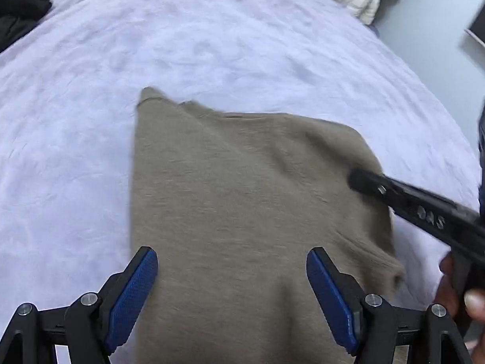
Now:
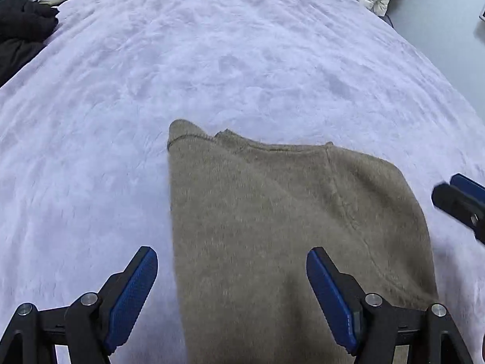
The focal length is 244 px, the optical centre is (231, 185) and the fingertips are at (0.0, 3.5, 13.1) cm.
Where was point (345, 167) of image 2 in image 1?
[296, 130]
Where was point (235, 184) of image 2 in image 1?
[193, 144]
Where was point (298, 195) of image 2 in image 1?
[250, 155]
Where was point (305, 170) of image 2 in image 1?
[258, 134]
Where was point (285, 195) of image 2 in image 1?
[237, 153]
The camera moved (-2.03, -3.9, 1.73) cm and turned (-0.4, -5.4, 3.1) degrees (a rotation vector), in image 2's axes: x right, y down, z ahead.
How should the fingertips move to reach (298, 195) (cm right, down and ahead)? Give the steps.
Match in image 1: (250, 155)
Lens distortion: small
Corrected for the turn = (250, 155) rotated by (0.4, 5.4, -3.1) degrees = (272, 151)
Shift in y = 151 − 195 = -44 px
Pixels from centre = 151 − 185 = -34 px
Depth = (focal length × move down − pixels from centre × move ahead) / shift = (244 × (-3.9) − (-34) × 1.73) / (-44) = (-951.6 − (-58.82)) / (-44) = -892.78 / (-44) = 20.3 cm
Right of the camera = (x − centre x) × depth / focal length = (298 − 231) × 20.3 / 244 = 5.6 cm
Down from the camera = (y − centre y) × depth / focal length = (195 − 185) × 20.3 / 244 = 0.8 cm
Offset = (right, down, depth) − fingertips = (5.6, 0.8, 20.3) − (0.0, 3.5, 13.1) = (5.6, -2.7, 7.2) cm
Between the fingers? no
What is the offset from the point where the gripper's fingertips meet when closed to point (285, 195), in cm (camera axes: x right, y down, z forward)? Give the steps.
Match in image 1: (237, 153)
Lens distortion: small
Corrected for the turn = (237, 153) rotated by (0.4, 5.4, -3.1) degrees = (258, 150)
Shift in y = 150 − 195 = -45 px
Pixels from centre = 150 − 185 = -35 px
Depth = (focal length × move down − pixels from centre × move ahead) / shift = (244 × (-3.9) − (-35) × 1.73) / (-45) = (-951.6 − (-60.55)) / (-45) = -891.05 / (-45) = 19.8 cm
Right of the camera = (x − centre x) × depth / focal length = (285 − 231) × 19.8 / 244 = 4.4 cm
Down from the camera = (y − centre y) × depth / focal length = (195 − 185) × 19.8 / 244 = 0.8 cm
Offset = (right, down, depth) − fingertips = (4.4, 0.8, 19.8) − (0.0, 3.5, 13.1) = (4.4, -2.7, 6.7) cm
Between the fingers? no
